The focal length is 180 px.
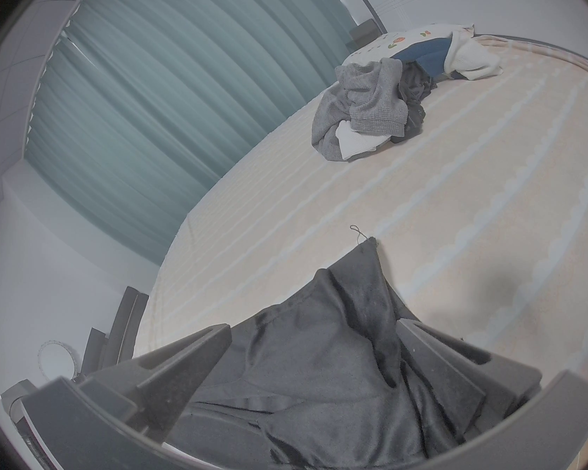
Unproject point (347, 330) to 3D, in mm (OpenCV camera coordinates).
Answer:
(48, 88, 151)

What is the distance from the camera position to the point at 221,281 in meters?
0.383

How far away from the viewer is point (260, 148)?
39.19 inches

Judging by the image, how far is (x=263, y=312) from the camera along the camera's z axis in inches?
9.27

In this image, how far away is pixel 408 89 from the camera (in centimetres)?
25.5

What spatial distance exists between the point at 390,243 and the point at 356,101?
25.8 centimetres

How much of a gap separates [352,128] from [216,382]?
0.463m

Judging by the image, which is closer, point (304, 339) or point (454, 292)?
point (454, 292)

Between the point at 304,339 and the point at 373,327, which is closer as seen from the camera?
the point at 373,327

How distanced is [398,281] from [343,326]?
2.68 inches

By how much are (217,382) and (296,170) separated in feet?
1.526

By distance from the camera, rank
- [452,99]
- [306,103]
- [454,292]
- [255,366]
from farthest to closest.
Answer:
[306,103] > [452,99] > [255,366] > [454,292]

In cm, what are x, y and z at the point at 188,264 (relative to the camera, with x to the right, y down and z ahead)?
(-39.6, 10.8, 63.1)

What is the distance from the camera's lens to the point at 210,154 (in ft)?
4.621

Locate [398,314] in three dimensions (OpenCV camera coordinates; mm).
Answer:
(91, 71, 137)

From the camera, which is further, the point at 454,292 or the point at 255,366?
the point at 255,366

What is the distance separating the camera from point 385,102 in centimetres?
21.9

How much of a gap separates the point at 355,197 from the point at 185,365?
0.265 metres

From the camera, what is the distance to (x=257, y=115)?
49.32 inches

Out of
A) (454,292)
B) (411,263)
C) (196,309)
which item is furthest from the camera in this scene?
(196,309)

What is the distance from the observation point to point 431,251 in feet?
0.484

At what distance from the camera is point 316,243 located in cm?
25.7

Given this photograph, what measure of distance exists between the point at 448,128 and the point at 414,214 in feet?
0.595
